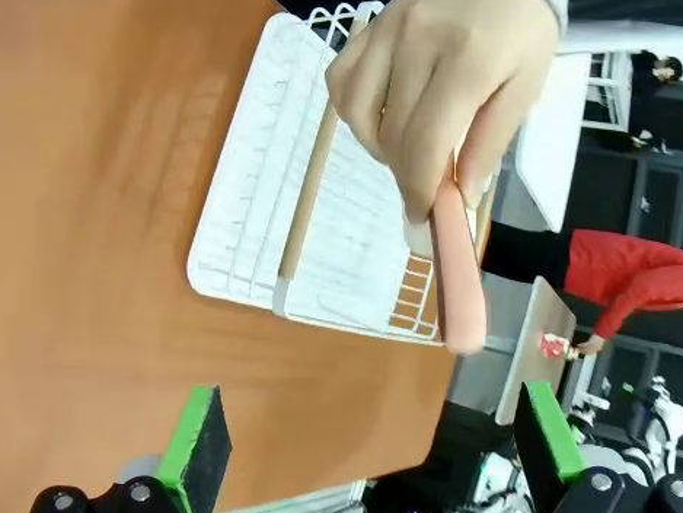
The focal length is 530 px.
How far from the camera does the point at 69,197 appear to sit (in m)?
0.390

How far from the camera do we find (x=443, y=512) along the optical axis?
2.404m

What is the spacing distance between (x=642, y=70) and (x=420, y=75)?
525.0 cm

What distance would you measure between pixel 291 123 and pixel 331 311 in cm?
26.2

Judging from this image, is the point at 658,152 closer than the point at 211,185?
No

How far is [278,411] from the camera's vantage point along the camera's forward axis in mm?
665

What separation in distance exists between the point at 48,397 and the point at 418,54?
1.292 ft

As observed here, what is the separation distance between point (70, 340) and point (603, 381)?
4837 mm

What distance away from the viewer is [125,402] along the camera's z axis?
1.534 ft

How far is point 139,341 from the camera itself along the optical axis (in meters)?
0.473

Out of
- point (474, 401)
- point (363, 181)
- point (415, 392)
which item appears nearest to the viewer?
point (363, 181)

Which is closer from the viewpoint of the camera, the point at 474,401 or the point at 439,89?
the point at 439,89

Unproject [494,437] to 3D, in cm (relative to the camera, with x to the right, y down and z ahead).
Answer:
(61.5, 73.9, 200.1)

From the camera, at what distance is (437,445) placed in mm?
2009

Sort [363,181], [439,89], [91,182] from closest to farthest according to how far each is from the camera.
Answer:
[439,89]
[91,182]
[363,181]

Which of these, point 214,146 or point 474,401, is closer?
point 214,146

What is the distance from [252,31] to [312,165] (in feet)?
0.623

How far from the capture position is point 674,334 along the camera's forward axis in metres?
4.015

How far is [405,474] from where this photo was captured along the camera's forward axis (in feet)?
6.764

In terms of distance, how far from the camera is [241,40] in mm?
502

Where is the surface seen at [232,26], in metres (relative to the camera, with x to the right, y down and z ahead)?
(-0.111, -0.229, 0.490)

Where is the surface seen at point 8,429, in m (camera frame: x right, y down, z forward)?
(-0.279, 0.143, 0.363)

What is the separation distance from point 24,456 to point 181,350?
0.643 feet
